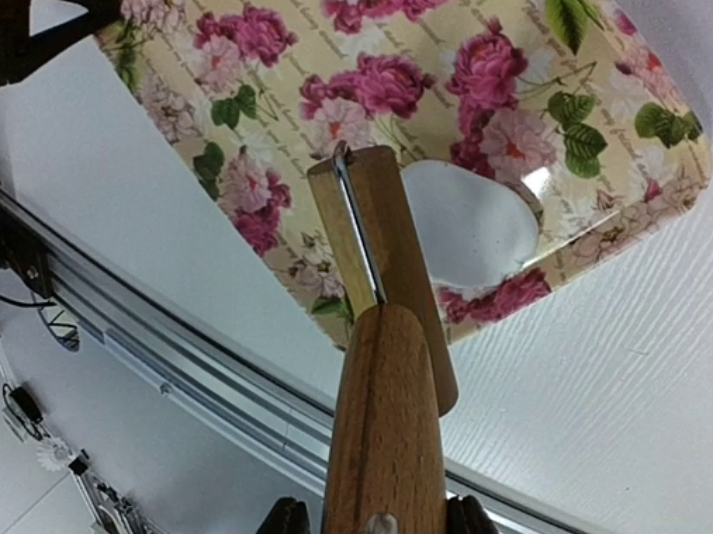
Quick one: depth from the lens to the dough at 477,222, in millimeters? 214
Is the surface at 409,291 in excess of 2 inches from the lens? yes
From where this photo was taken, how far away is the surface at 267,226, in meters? 0.270
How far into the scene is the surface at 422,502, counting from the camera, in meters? 0.083
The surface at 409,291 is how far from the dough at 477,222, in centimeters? 7.6
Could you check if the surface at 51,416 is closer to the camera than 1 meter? yes
